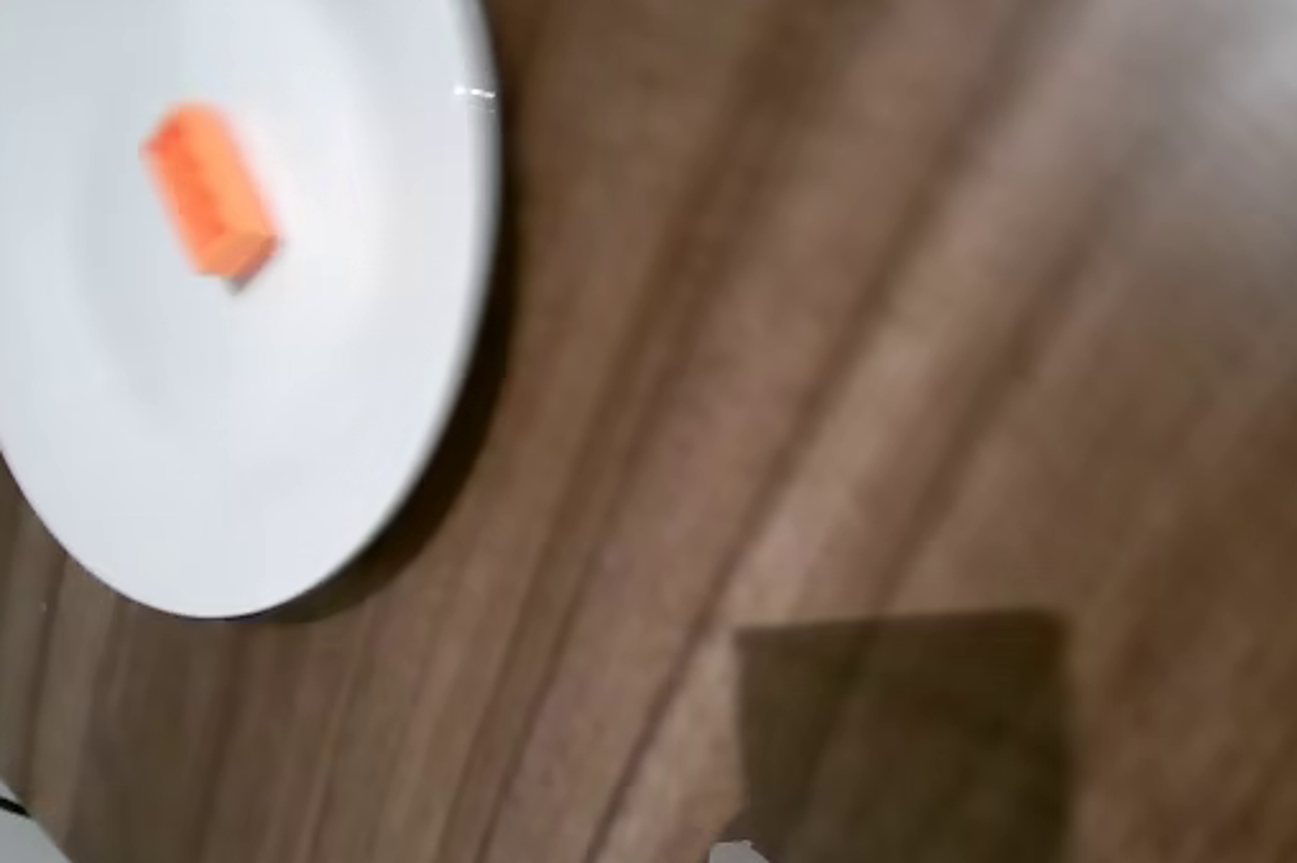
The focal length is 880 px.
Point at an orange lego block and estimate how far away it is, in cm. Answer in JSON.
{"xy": [213, 200], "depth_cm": 19.7}
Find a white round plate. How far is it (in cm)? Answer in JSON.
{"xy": [213, 437], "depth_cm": 22.3}
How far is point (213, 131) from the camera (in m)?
0.205
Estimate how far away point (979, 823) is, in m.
0.144
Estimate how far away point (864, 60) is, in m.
0.137
